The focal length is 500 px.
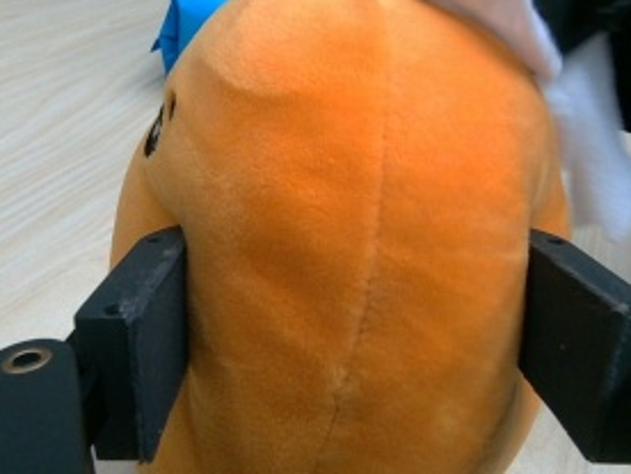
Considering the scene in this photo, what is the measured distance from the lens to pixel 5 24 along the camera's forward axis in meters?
0.36

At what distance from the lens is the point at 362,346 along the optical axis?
74 mm

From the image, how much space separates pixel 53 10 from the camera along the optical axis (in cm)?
39.1

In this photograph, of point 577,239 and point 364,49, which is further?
point 577,239

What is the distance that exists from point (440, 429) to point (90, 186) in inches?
8.42

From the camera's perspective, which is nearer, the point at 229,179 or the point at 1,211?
the point at 229,179

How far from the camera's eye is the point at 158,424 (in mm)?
72

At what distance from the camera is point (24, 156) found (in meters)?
0.25

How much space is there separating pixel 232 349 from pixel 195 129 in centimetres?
3.6

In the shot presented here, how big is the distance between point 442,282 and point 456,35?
0.135 feet

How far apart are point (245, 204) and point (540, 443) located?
15.6 cm

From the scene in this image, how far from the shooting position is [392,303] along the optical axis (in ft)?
0.24

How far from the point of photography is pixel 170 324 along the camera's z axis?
0.07 m

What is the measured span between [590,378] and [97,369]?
0.07m

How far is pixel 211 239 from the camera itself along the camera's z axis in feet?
0.26

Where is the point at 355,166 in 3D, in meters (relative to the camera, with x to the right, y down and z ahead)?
(0.006, -0.010, 0.073)

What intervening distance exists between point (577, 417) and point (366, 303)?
0.04m

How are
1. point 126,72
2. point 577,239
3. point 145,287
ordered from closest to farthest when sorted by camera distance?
point 145,287
point 577,239
point 126,72

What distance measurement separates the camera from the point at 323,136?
74 millimetres

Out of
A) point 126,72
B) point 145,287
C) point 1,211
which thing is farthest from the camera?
point 126,72

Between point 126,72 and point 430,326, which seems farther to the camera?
point 126,72

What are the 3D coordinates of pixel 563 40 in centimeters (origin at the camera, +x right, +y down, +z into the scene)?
(5.3, -4.2, 10.5)

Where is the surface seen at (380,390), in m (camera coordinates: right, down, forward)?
(0.010, 0.023, 0.075)
